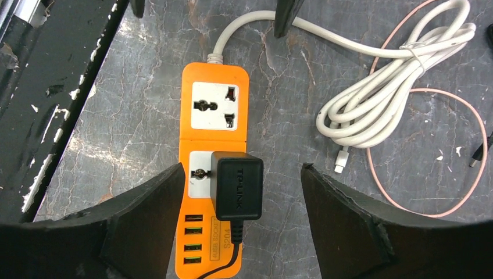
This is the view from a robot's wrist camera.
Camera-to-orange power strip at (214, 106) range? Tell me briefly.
Roughly 18.4 centimeters.
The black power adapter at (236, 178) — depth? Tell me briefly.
Somewhere near 13.7 centimeters.
